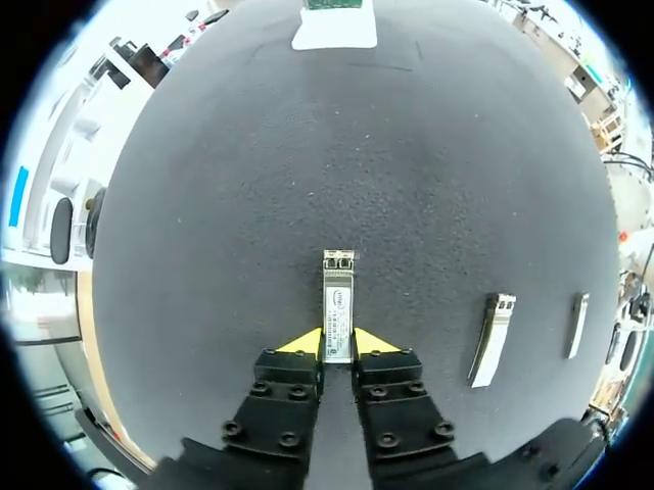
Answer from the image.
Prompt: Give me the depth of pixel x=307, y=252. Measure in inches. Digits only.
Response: 4.2

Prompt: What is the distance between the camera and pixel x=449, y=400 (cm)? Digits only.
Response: 8.9

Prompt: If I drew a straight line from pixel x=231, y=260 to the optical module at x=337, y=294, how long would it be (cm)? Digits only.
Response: 6.2

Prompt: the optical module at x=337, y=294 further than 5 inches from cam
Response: no

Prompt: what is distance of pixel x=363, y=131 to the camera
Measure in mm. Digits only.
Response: 114

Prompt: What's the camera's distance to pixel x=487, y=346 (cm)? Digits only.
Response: 8.8

